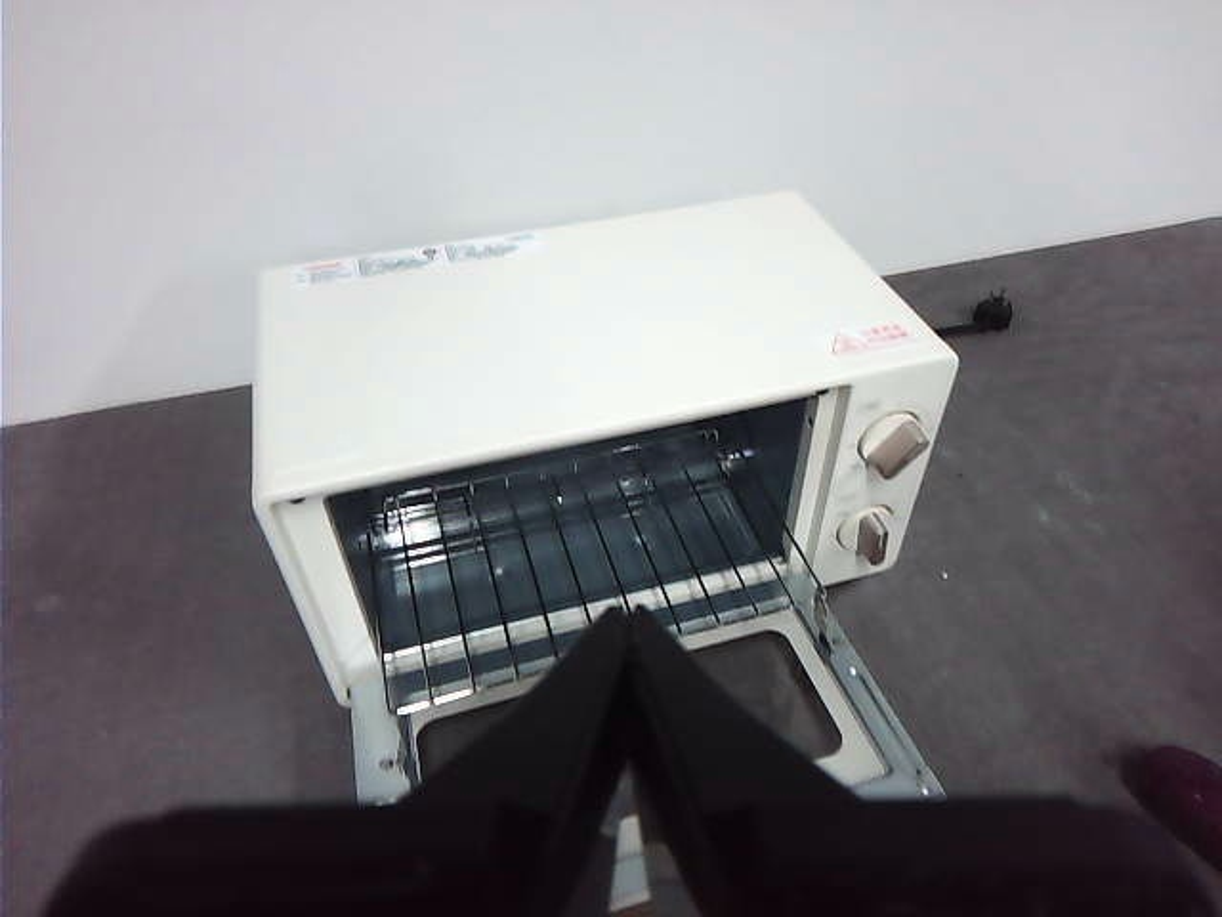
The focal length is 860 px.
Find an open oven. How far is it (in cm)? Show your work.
Position in the image: (575, 323)
Endpoints: (252, 502), (917, 495)
Span in pixels = √((917 - 252)² + (502 - 495)²) = 665 px
True span ≈ 36.8 cm
Depth = focal length × true span / span in pixels = 860 × 36.8 / 665 = 47.6 cm
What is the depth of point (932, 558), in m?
0.622
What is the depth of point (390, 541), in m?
0.586
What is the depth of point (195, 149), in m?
0.646
